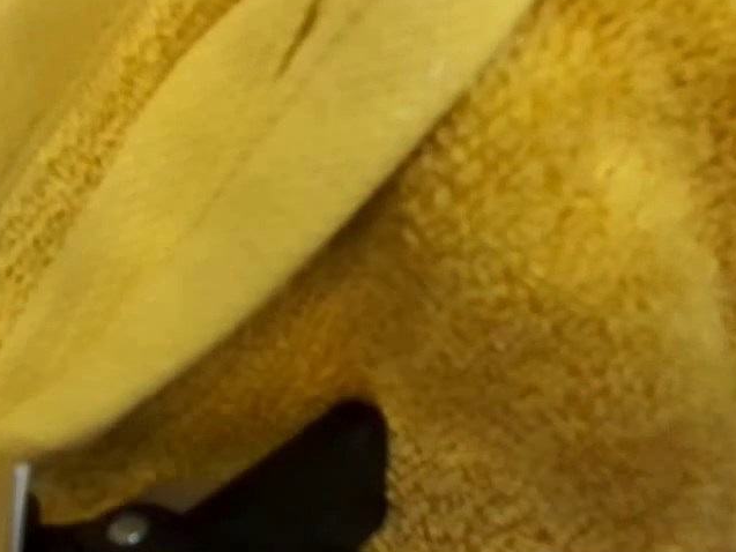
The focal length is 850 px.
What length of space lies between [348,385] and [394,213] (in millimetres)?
32

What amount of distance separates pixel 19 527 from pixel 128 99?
0.061 metres

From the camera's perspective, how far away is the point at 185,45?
12.6 centimetres

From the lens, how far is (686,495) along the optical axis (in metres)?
0.145

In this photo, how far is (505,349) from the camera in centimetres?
13.4

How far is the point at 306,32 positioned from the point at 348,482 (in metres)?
0.068

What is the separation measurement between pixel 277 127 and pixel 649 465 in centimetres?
8.3

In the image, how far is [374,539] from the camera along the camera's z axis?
0.092 m

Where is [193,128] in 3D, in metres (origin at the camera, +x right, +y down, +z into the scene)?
(-0.026, -0.022, 0.128)

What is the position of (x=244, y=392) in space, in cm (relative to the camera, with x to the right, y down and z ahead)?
(-2.0, 1.9, 14.0)

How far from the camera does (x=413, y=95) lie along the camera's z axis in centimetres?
12.2

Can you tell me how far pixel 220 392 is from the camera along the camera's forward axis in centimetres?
14.0

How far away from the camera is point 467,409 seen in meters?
0.141

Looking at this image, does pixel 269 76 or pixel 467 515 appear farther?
pixel 467 515

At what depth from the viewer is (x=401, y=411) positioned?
0.144m

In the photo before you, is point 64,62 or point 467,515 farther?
point 467,515

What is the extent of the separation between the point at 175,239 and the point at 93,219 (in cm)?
1.3

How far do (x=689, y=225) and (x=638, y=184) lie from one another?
0.012m

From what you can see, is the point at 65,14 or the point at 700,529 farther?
the point at 700,529

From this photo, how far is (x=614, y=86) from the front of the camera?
0.413 feet

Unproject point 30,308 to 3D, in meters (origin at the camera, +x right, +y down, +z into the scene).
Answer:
(-0.052, 0.005, 0.135)
